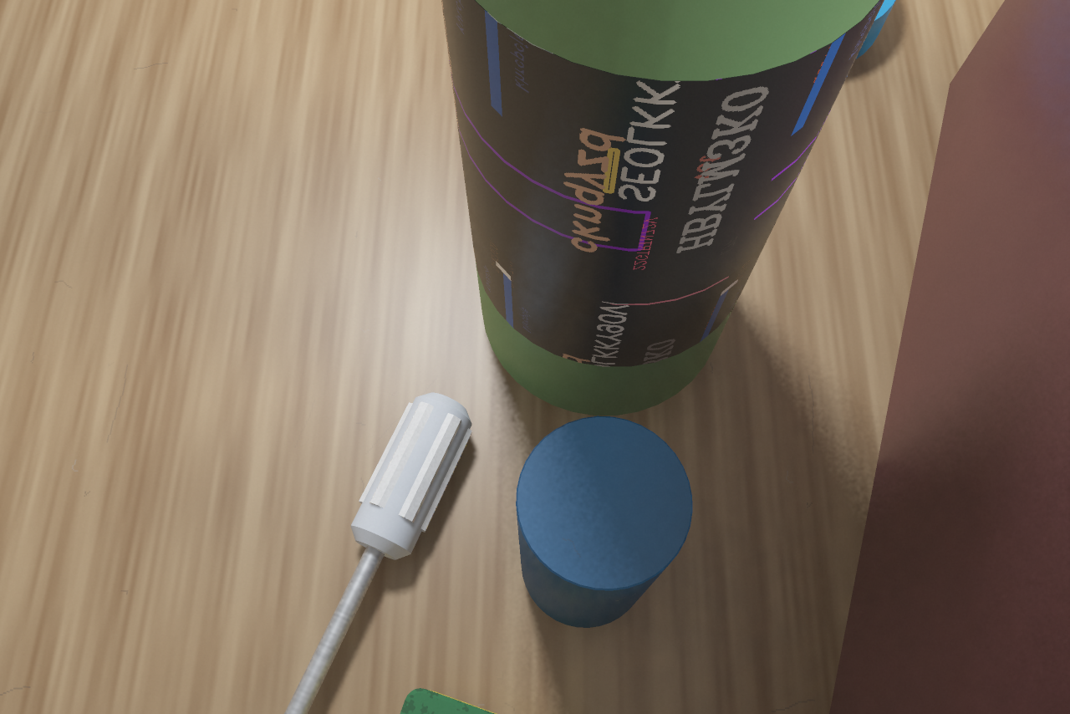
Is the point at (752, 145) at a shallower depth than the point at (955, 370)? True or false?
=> True
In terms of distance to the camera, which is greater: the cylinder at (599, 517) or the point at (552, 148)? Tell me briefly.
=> the cylinder at (599, 517)
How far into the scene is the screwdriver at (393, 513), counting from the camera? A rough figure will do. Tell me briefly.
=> Maybe 9 inches.
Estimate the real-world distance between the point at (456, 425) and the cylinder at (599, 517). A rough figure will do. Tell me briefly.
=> 3 inches or so.
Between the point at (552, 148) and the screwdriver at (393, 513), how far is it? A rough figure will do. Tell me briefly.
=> They're about 5 inches apart.
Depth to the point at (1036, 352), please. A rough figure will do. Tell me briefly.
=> It's 7 inches away.
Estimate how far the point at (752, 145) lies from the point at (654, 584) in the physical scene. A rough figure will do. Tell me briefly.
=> 6 inches
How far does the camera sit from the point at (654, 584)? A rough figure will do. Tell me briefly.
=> The point at (654, 584) sits about 10 inches away.
